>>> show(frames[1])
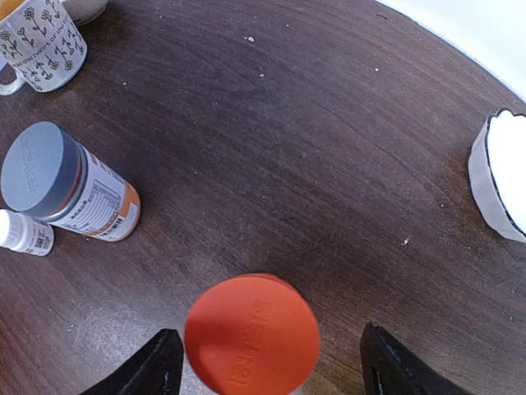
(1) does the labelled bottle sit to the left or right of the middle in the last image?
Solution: left
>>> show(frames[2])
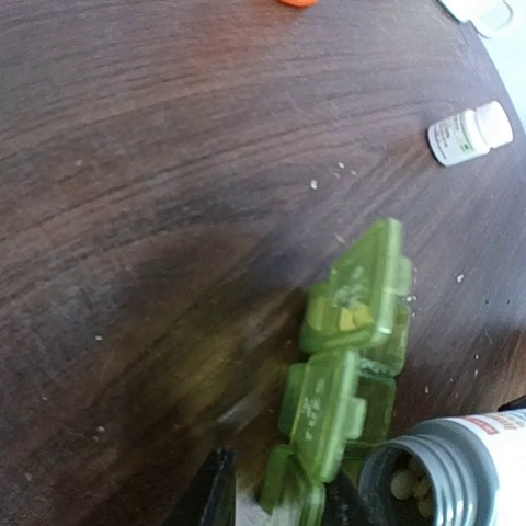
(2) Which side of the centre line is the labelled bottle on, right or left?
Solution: right
